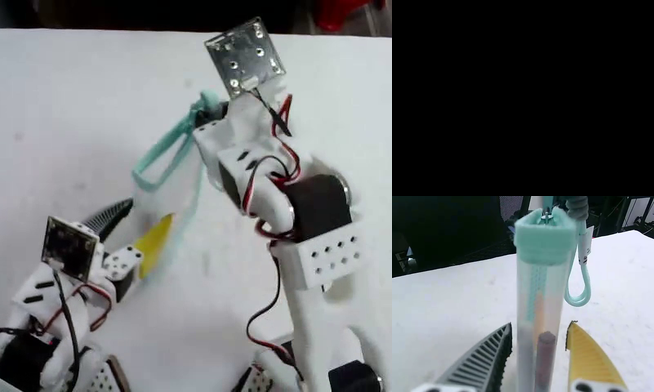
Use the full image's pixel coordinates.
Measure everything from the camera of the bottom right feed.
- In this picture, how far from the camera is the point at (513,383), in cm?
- around 24.7 cm
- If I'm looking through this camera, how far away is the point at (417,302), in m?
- around 0.386 m
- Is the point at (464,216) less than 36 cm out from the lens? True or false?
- false
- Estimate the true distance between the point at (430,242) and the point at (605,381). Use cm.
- around 63.1 cm
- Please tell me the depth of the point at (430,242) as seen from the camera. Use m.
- around 0.583 m
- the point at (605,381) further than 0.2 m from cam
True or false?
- false
